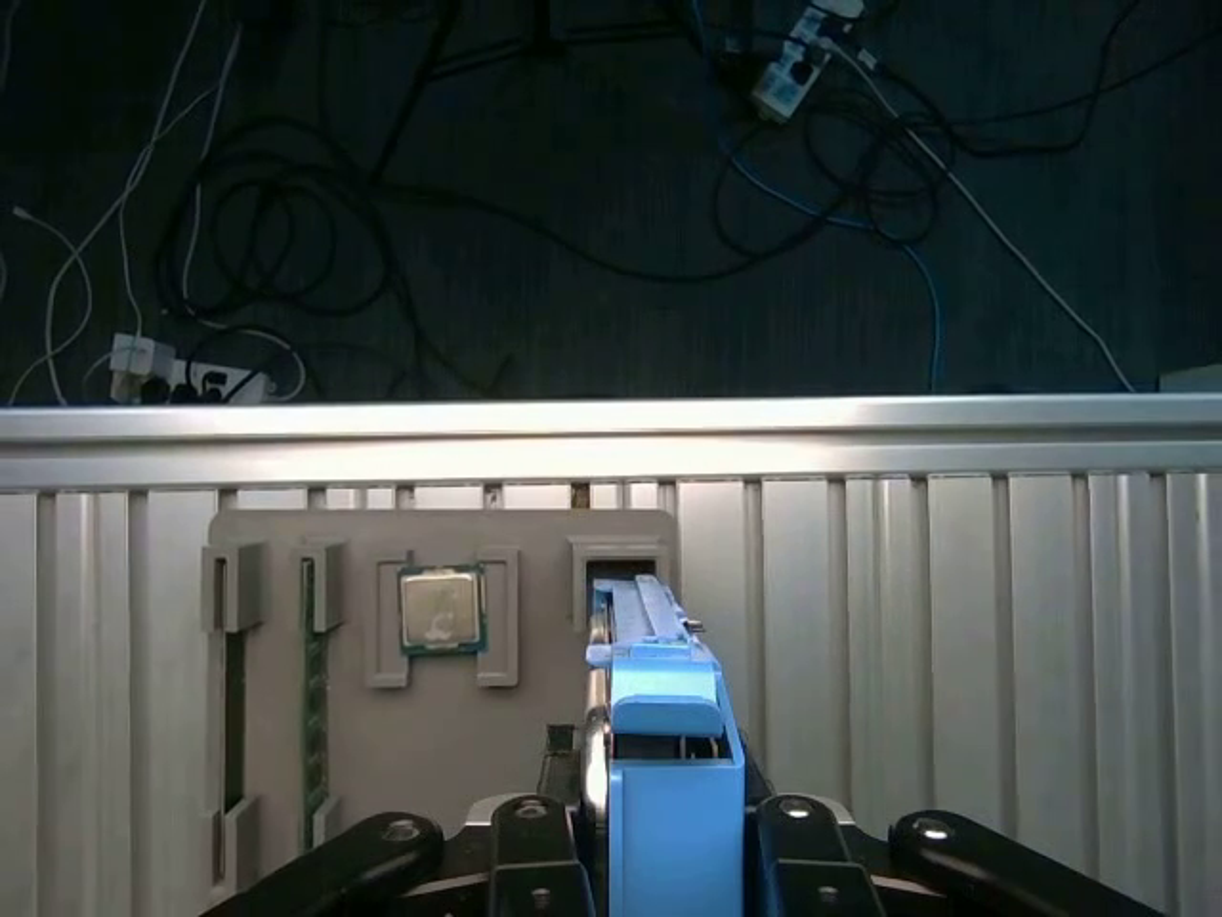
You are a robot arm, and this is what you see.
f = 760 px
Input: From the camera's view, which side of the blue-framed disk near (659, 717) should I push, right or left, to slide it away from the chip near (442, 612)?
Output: left
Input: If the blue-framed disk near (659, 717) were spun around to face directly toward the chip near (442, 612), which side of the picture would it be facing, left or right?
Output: left
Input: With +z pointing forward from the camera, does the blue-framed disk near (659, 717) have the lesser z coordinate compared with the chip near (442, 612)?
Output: yes
